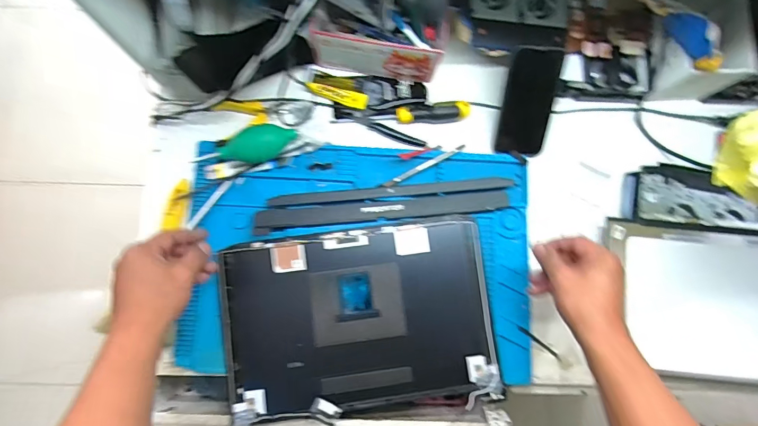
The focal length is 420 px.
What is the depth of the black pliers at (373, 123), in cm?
61.0
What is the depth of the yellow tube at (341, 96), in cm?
60.5
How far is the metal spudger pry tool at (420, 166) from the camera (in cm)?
59.3
